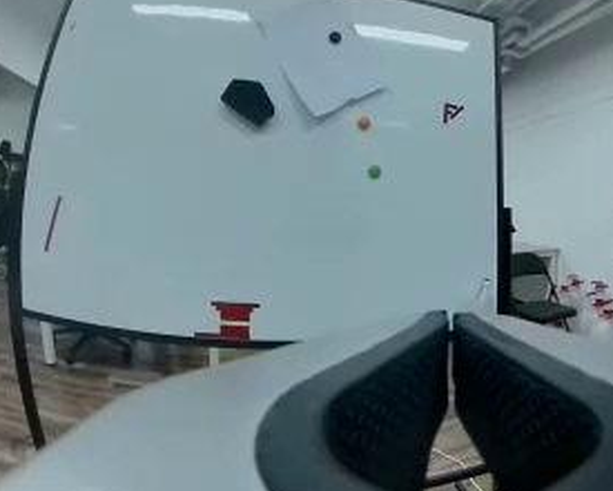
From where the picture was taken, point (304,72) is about 76 cm away.
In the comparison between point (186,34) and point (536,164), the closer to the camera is point (186,34).
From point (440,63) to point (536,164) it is 304 cm.
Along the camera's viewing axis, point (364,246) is 80 cm out.
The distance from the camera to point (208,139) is 79 cm.
